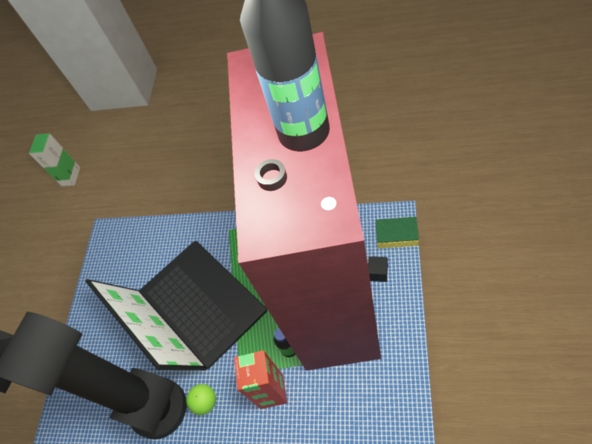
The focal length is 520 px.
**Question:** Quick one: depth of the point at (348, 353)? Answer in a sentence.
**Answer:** The distance between the lens and the point at (348, 353) is 120 cm.

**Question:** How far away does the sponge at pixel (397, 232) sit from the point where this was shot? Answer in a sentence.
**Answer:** The z-distance from the camera to the sponge at pixel (397, 232) is 138 cm.

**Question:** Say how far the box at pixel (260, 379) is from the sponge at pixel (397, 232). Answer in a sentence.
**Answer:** Measured in 3D, the distance from the box at pixel (260, 379) to the sponge at pixel (397, 232) is 54 cm.

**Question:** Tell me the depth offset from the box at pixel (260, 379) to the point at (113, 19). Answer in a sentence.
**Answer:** Taking the box at pixel (260, 379) as the reference, the point at (113, 19) is farther away by 138 cm.

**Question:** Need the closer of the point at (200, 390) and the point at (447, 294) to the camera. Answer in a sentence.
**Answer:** In the depth comparison of the point at (200, 390) and the point at (447, 294), the closer one is the point at (200, 390).

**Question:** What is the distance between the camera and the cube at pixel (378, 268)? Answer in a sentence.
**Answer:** The distance from the camera to the cube at pixel (378, 268) comes out to 133 cm.

